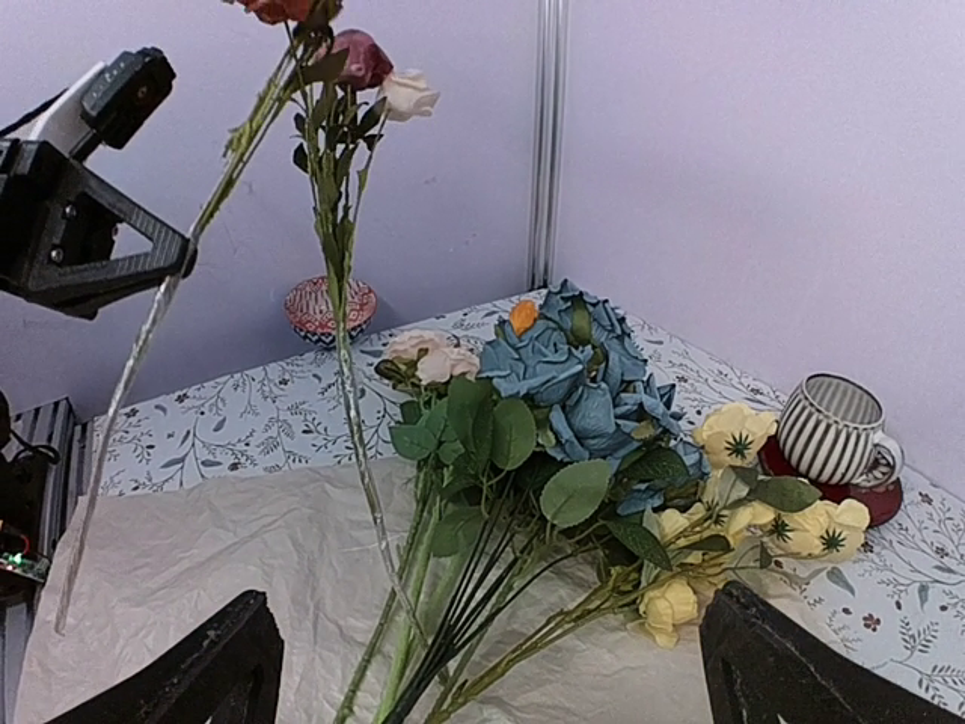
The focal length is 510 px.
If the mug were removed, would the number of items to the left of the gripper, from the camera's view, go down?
no

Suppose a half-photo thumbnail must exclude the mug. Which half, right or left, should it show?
left

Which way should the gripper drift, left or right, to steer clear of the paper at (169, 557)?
right

